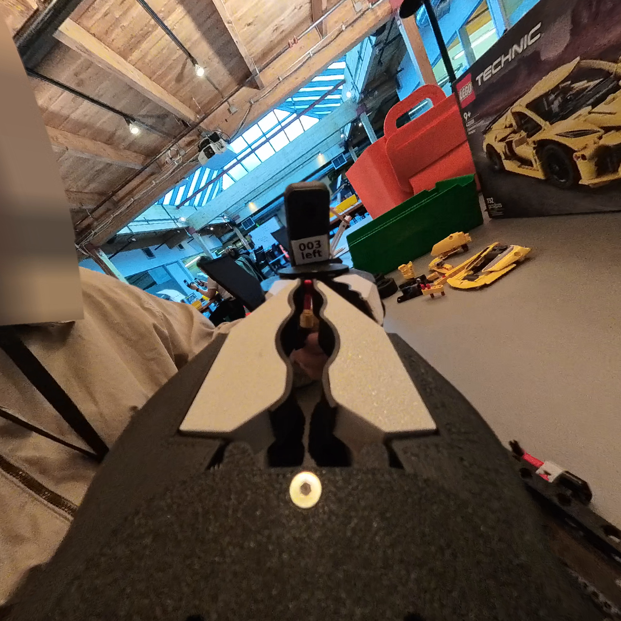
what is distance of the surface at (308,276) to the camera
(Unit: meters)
0.248 meters from the camera.
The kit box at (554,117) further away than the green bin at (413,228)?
no
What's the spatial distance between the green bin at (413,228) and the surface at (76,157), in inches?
Straight line: 198.5 inches.
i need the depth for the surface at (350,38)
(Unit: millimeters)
About 4076 millimeters.
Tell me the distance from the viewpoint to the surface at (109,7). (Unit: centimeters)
242.3 centimeters, roughly.
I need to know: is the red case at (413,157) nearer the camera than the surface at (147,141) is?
yes
